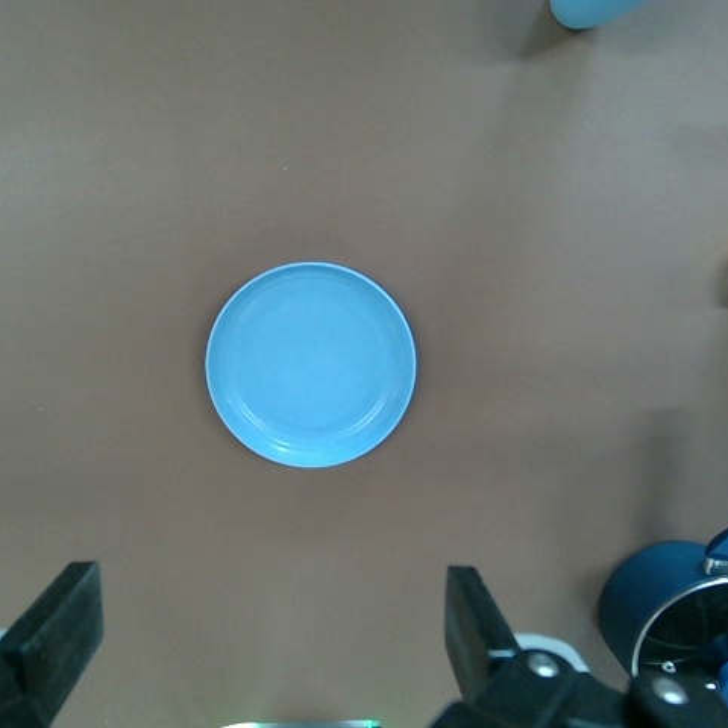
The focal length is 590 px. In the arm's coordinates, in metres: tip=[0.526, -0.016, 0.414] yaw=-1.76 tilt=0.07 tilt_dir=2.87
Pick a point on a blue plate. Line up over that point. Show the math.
Blue plate: pixel (311, 348)
Going straight down, the gripper lands at: (304, 348)
Error right in the picture ≈ 0.007 m
Error up in the picture ≈ 0.001 m
Picture right, in the arm's axes = (cos(yaw), sin(yaw)) = (cos(-1.76), sin(-1.76)) = (-0.188, -0.982)
Picture up, in the arm's axes = (-sin(yaw), cos(yaw)) = (0.982, -0.188)
Move = error right · picture right + error up · picture up = 0.007 · (-0.188, -0.982) + 0.001 · (0.982, -0.188) = (0.000, -0.007) m
New position = tip + move = (0.526, -0.016) + (0.000, -0.007) = (0.526, -0.023) m
Length of the move = √(0.000² + (-0.007)²) = 0.007 m
Lined up to begin with (within 0.02 m)? 0.007 < 0.02, so yes
